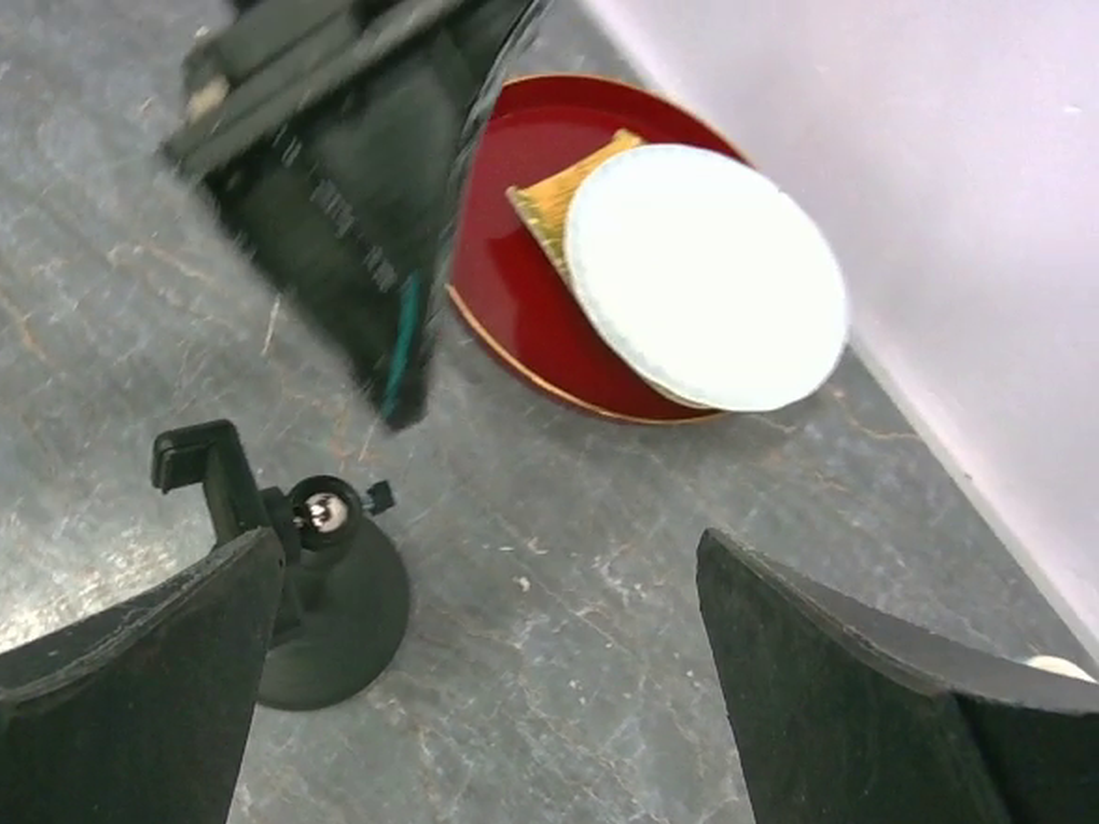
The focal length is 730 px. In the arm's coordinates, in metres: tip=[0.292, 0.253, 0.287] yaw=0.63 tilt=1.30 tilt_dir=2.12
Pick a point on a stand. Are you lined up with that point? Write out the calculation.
Stand: pixel (347, 612)
Where the gripper would land, going straight down: (350, 688)
Offset right in the picture ≈ -0.005 m
Offset up in the picture ≈ 0.039 m
Picture right, in the arm's axes = (cos(yaw), sin(yaw)) = (cos(0.63), sin(0.63)) = (0.808, 0.589)
Picture up, in the arm's axes = (-sin(yaw), cos(yaw)) = (-0.589, 0.808)
Move = offset right × picture right + offset up × picture up = -0.005 × (0.808, 0.589) + 0.039 × (-0.589, 0.808) = (-0.027, 0.029) m
Target = tip + move = (0.292, 0.253) + (-0.027, 0.029) = (0.265, 0.282) m
Length of the move = √((-0.027)² + 0.029²) = 0.040 m
Lined up (within 0.02 m)? 0.040 ≥ 0.02, so no
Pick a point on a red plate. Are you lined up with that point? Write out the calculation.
Red plate: pixel (530, 261)
Where the gripper would land, going straight down: (350, 688)
Offset right in the picture ≈ 0.104 m
Offset up in the picture ≈ 0.295 m
Picture right, in the arm's axes = (cos(yaw), sin(yaw)) = (cos(0.63), sin(0.63)) = (0.808, 0.589)
Picture up, in the arm's axes = (-sin(yaw), cos(yaw)) = (-0.589, 0.808)
Move = offset right × picture right + offset up × picture up = 0.104 × (0.808, 0.589) + 0.295 × (-0.589, 0.808) = (-0.090, 0.300) m
Target = tip + move = (0.292, 0.253) + (-0.090, 0.300) = (0.202, 0.553) m
Length of the move = √((-0.090)² + 0.300²) = 0.313 m
Lined up (within 0.02 m)? 0.313 ≥ 0.02, so no
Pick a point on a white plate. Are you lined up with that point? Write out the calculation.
White plate: pixel (708, 280)
Where the gripper would land, going straight down: (350, 688)
Offset right in the picture ≈ 0.225 m
Offset up in the picture ≈ 0.279 m
Picture right, in the arm's axes = (cos(yaw), sin(yaw)) = (cos(0.63), sin(0.63)) = (0.808, 0.589)
Picture up, in the arm's axes = (-sin(yaw), cos(yaw)) = (-0.589, 0.808)
Move = offset right × picture right + offset up × picture up = 0.225 × (0.808, 0.589) + 0.279 × (-0.589, 0.808) = (0.017, 0.358) m
Target = tip + move = (0.292, 0.253) + (0.017, 0.358) = (0.309, 0.611) m
Length of the move = √(0.017² + 0.358²) = 0.358 m
Lined up (within 0.02 m)? 0.358 ≥ 0.02, so no
